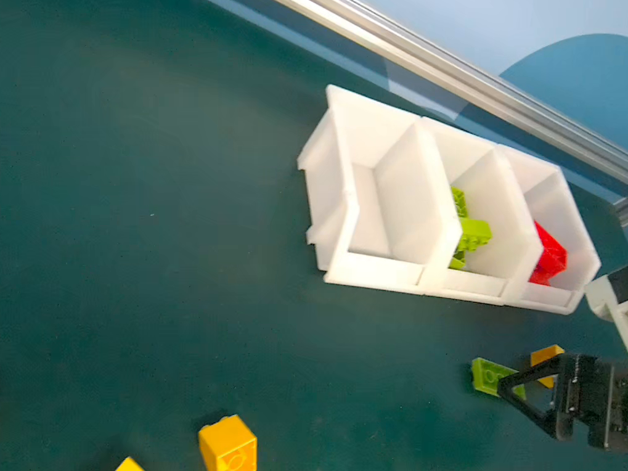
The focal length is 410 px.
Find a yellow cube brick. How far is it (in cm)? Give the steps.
Location: (225, 438)
Edges: (205, 462), (256, 439)
Apparent size = √((256 − 205)² + (462 − 439)²) = 56 px
Real size ≈ 3.7 cm
Depth = focal length × real size ÷ apparent size = 410 × 3.7 ÷ 56 = 27.1 cm
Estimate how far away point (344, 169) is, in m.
0.367
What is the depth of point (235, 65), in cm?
46.2
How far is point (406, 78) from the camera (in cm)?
57.0
